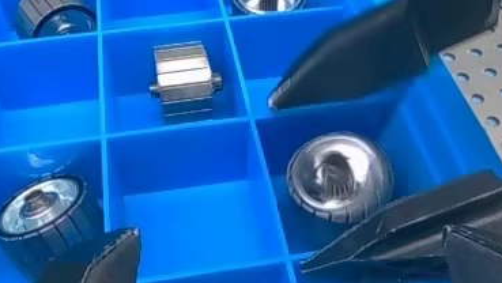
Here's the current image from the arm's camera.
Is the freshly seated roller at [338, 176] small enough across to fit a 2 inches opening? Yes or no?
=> Yes.
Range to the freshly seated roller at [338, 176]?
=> 18.6 centimetres.
